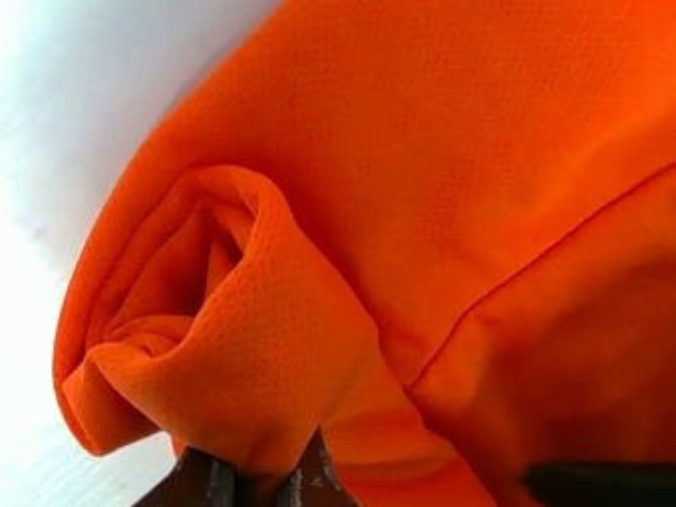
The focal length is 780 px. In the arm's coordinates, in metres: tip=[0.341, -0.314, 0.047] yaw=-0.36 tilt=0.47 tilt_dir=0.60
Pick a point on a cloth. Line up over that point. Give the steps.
Cloth: at (490, 215)
Going straight down, the gripper lands at: (238, 349)
Error right in the picture ~ 0.058 m
Error up in the picture ~ 0.027 m
Picture right, in the arm's axes = (cos(yaw), sin(yaw)) = (cos(-0.36), sin(-0.36)) = (0.936, -0.352)
Picture up, in the arm's axes = (-sin(yaw), cos(yaw)) = (0.352, 0.936)
Move = error right * picture right + error up * picture up = 0.058 * (0.936, -0.352) + 0.027 * (0.352, 0.936) = (0.064, 0.005) m
Target = tip + move = (0.341, -0.314) + (0.064, 0.005) = (0.405, -0.309) m
Length of the move = sqrt(0.064**2 + 0.005**2) = 0.064 m
Lined up already (within 0.02 m)? 0.064 >= 0.02, so no
